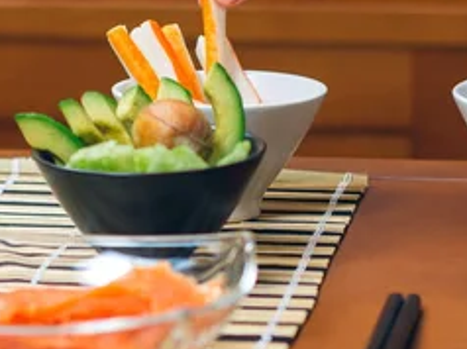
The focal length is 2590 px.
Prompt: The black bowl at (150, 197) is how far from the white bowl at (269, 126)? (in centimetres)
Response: approximately 15 cm

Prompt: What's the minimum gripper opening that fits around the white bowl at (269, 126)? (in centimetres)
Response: approximately 11 cm

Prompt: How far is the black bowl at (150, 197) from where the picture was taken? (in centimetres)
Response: approximately 139 cm

